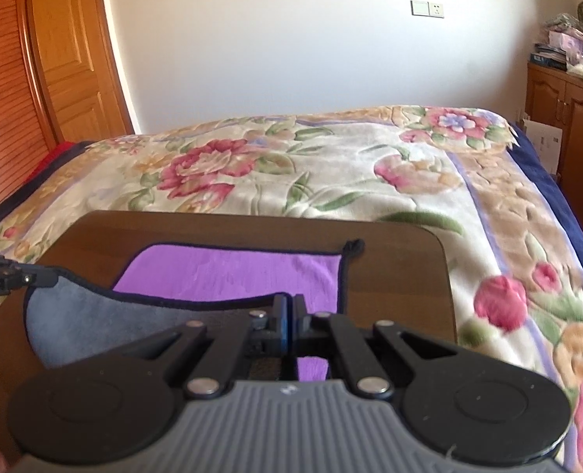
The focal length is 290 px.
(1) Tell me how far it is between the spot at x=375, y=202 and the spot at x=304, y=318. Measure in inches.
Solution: ~13.1 inches
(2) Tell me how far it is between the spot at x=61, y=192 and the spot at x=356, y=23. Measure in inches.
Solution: ~55.4 inches
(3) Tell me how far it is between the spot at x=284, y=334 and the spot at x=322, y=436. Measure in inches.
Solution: ~2.1 inches
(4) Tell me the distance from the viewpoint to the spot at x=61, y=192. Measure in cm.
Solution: ~60.8 centimeters
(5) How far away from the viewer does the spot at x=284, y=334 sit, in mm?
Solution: ~96 millimeters
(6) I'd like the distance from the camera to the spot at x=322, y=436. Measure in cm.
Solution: ~4.2 centimeters
